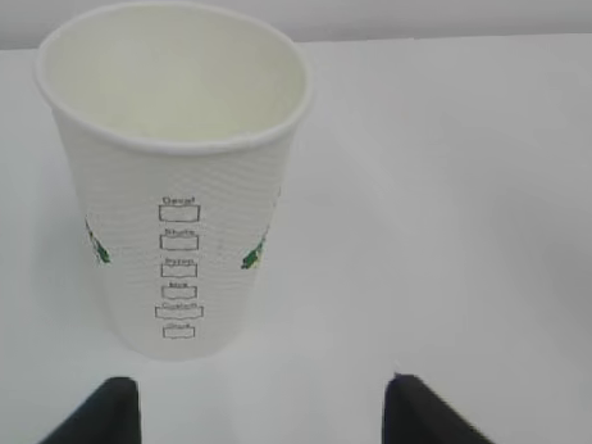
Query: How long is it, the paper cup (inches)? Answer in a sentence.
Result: At its longest, the paper cup measures roughly 4.6 in.
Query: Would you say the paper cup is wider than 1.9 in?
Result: yes
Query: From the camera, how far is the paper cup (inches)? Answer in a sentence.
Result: In camera coordinates, the paper cup has a depth of 6.9 in.
